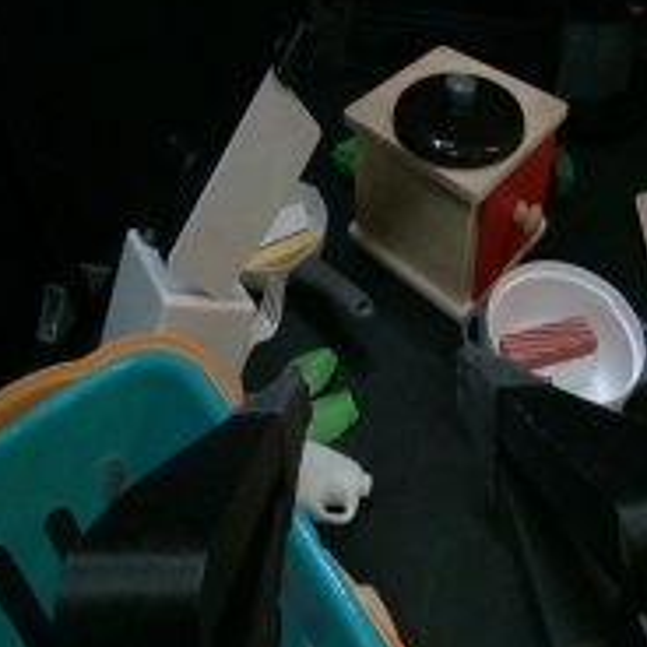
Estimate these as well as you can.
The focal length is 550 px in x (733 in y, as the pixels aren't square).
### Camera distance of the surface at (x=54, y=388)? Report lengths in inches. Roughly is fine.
11in.

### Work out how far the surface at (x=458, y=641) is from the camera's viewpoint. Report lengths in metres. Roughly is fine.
0.31m.

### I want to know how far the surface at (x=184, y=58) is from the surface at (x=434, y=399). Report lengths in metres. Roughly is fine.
0.35m.

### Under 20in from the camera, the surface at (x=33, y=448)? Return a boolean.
True

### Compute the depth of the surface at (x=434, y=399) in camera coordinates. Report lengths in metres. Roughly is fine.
0.40m.

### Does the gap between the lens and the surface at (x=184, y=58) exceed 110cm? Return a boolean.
False

